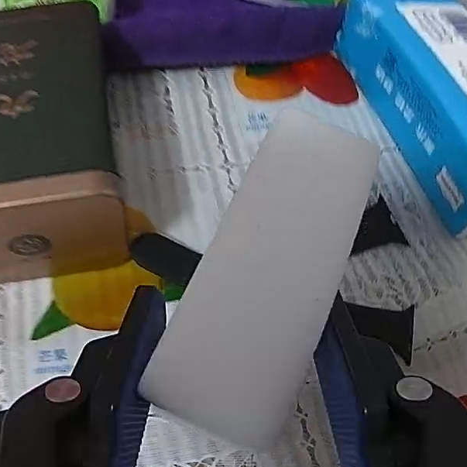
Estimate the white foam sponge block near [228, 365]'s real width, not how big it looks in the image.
Around 1.2 inches across.

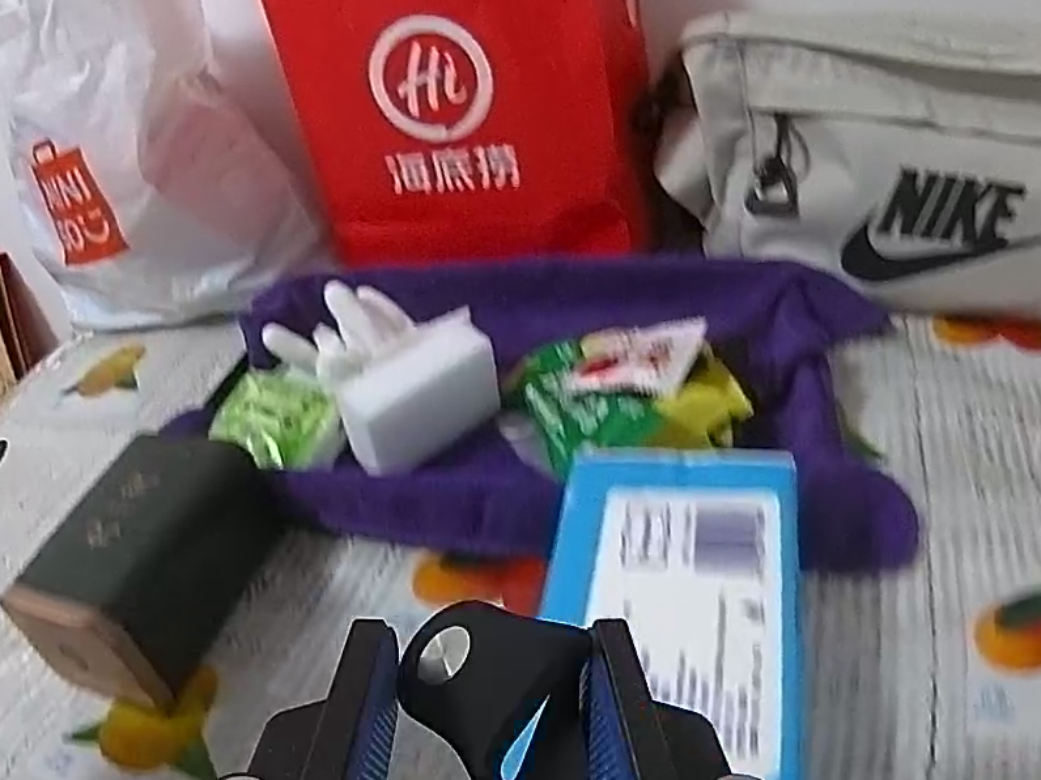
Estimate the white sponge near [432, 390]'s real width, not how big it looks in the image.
Around 2.3 inches across.

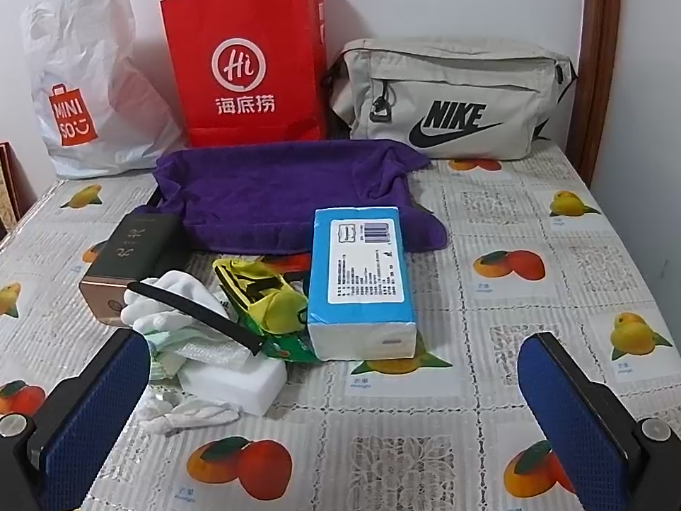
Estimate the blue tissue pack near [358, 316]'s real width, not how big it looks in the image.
Around 3.4 inches across.

